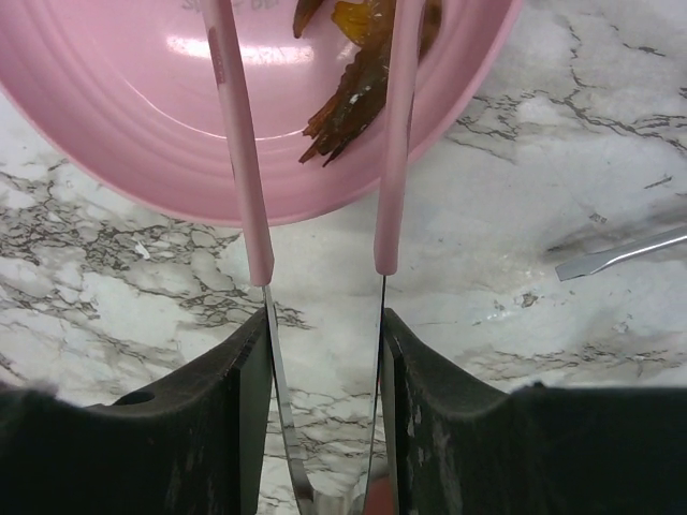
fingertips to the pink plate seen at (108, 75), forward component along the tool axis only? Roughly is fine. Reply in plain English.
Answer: 86mm or so.
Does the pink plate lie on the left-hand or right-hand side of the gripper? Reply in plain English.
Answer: It's left for the pink plate.
